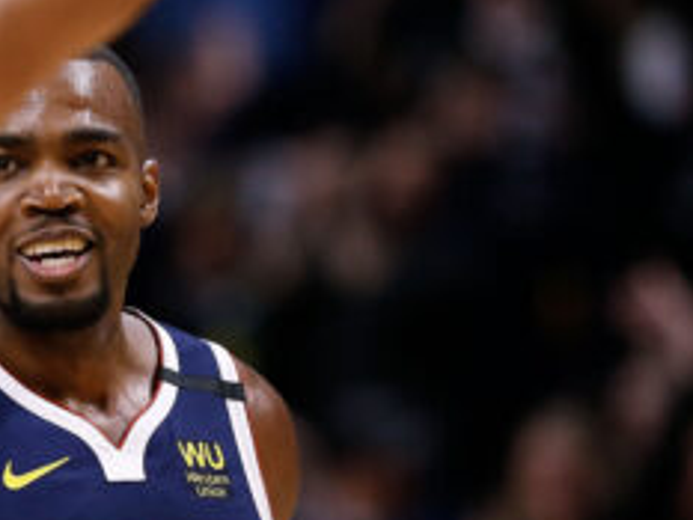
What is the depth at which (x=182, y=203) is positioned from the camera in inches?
970

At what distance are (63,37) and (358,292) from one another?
17032mm

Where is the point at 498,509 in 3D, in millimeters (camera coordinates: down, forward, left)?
(1013, 22096, -615)

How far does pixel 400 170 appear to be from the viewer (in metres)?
23.9

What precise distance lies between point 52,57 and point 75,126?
14.1ft

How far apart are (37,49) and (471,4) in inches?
751

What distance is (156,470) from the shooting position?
10.3m

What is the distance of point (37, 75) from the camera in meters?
6.34

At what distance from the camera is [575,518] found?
2020 cm

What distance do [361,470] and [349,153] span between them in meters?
2.84

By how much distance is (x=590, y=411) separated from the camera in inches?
871

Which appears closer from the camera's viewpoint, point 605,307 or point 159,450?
point 159,450

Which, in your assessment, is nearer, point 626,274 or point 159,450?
point 159,450

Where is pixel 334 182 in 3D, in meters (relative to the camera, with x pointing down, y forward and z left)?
(-0.34, 24.25, 0.05)

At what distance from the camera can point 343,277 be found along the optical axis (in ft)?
76.9

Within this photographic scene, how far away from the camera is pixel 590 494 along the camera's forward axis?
66.3 ft

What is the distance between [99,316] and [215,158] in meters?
14.8

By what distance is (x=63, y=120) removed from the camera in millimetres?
10577

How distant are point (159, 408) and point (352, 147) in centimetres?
1434

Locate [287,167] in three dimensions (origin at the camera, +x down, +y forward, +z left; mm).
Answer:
(-427, 25192, 275)
